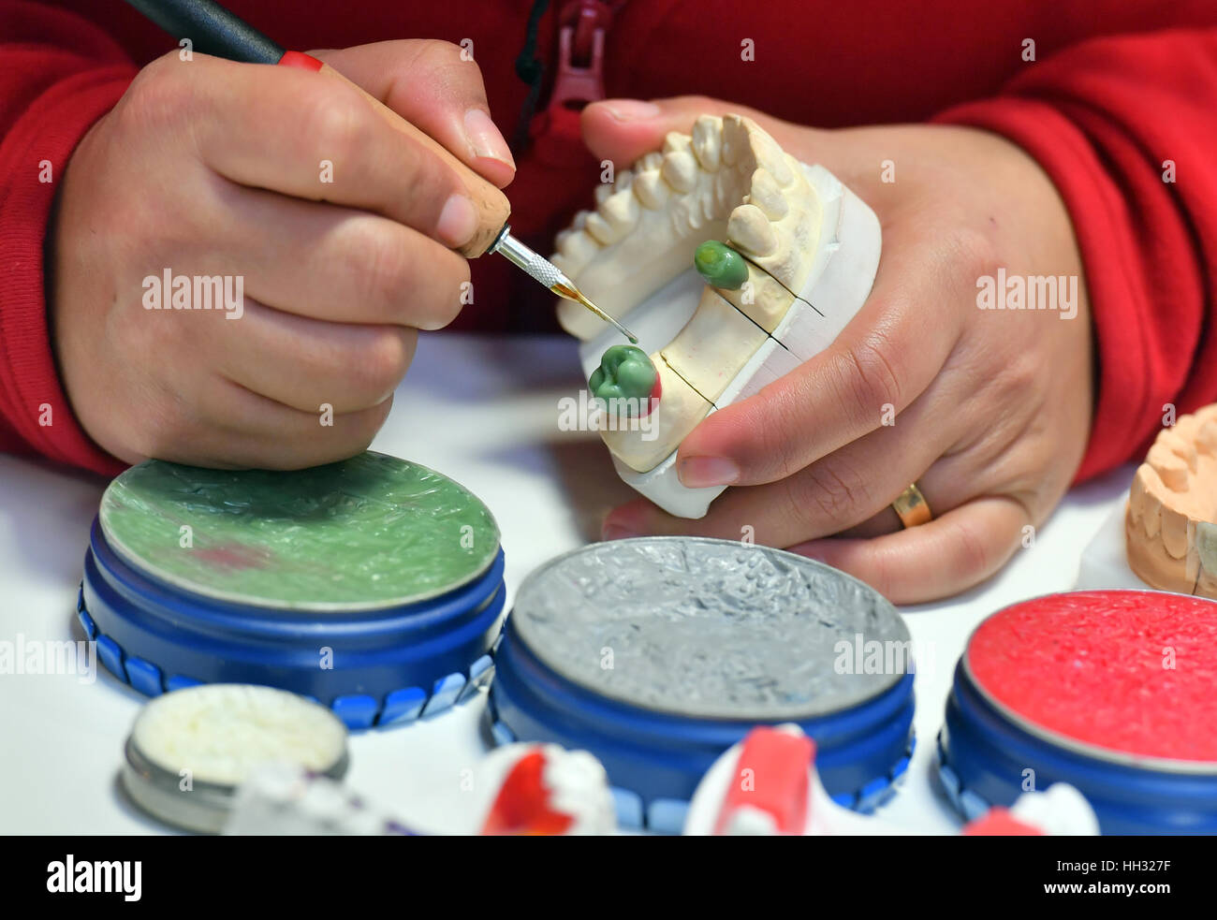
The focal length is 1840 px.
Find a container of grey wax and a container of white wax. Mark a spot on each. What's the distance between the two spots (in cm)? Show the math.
Container of grey wax: pixel (705, 668), depth ≈ 31.0 cm
Container of white wax: pixel (224, 748), depth ≈ 29.4 cm
Gap in the image plane ≈ 7.8 cm
Depth gap = 31.0 - 29.4 = 1.6 cm
Straight-line distance = √(gap in the image plane² + depth gap²) = √(7.8² + 1.6²) = 8.0 cm
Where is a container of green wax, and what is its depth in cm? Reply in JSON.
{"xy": [296, 583], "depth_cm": 32.9}
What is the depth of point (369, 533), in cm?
35.6
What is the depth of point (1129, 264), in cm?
47.2
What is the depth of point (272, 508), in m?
0.363
